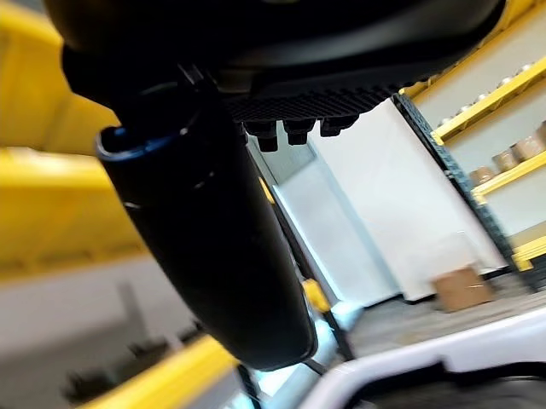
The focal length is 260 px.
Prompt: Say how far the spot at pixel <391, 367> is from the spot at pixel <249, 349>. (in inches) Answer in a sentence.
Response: Between the spot at pixel <391, 367> and the spot at pixel <249, 349>, the distance is 15.9in.

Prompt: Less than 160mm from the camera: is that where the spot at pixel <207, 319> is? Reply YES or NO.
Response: YES

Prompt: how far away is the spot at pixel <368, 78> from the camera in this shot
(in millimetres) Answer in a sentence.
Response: Measured from the camera, the spot at pixel <368, 78> is 55mm away.

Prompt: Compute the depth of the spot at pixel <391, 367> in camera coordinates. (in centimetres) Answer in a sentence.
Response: The spot at pixel <391, 367> sits 37.9cm from the camera.

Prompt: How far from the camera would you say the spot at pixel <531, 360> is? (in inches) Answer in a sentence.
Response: The distance from the camera to the spot at pixel <531, 360> is 11.7in.

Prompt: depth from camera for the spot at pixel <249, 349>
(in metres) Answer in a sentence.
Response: From the lens, the spot at pixel <249, 349> is about 0.075m away.

